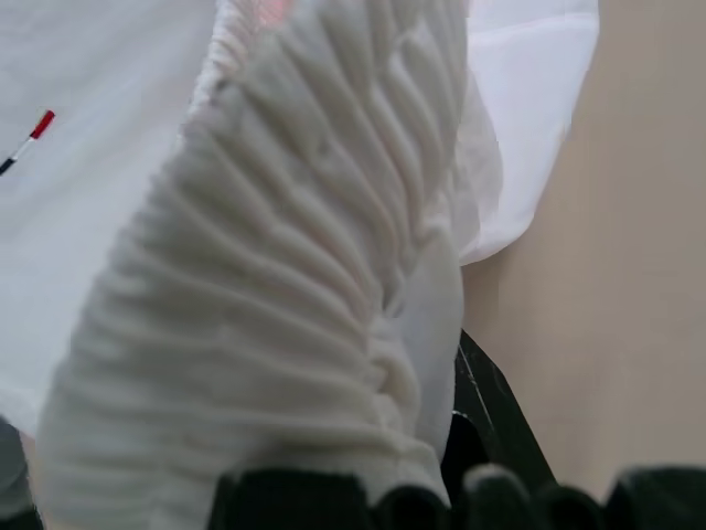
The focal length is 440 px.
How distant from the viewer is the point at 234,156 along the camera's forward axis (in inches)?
2.48

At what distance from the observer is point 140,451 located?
0.063m

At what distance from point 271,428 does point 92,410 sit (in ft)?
0.085

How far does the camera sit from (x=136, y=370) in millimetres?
62

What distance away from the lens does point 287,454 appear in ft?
0.204

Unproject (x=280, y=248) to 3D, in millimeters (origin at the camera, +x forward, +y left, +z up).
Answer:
(67, 11, 2)

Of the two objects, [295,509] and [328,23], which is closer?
[295,509]

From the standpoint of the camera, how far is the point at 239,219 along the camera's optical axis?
0.065 meters

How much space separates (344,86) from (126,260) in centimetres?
4.2

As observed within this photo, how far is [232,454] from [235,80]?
54 millimetres

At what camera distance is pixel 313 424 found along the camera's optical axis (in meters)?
0.064

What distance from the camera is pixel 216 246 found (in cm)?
6.4

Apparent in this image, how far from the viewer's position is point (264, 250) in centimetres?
6.6

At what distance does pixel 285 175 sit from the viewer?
67mm

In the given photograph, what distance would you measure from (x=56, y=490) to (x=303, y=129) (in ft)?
0.218

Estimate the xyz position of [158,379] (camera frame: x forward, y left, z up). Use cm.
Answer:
(6.3, 2.8, -1.7)

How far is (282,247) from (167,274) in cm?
1.7

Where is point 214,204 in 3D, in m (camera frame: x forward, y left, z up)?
(0.063, 0.020, 0.008)

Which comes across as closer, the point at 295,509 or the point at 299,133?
the point at 295,509

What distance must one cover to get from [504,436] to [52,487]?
68mm
